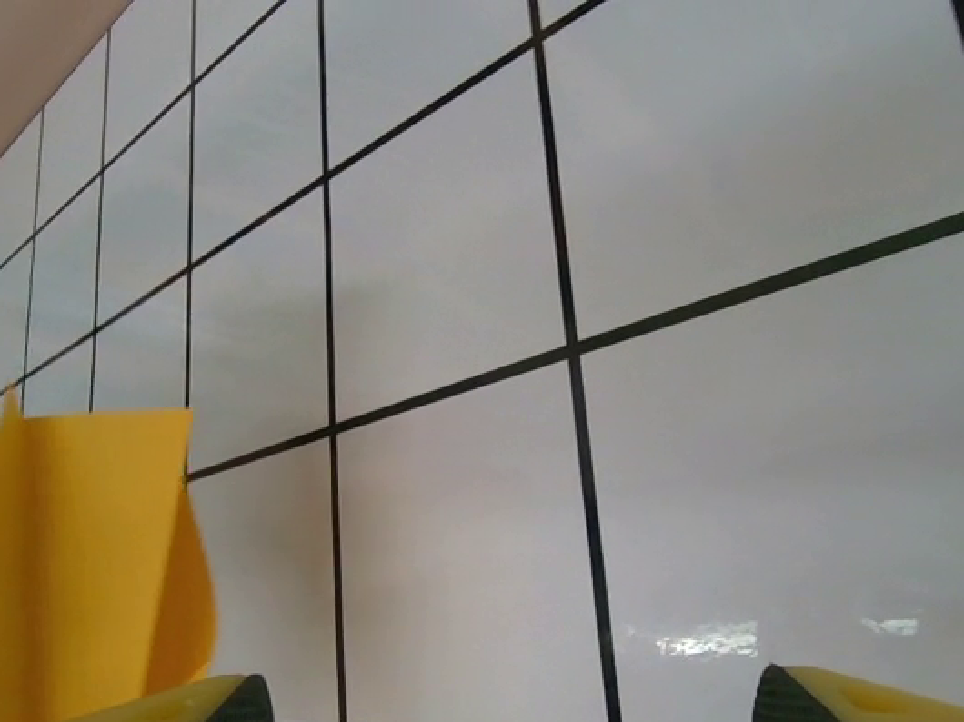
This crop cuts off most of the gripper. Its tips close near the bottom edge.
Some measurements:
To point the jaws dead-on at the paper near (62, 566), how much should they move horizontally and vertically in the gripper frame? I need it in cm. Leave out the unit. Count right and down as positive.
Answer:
-10.9, 3.2
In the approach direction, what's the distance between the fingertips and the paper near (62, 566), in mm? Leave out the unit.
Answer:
74
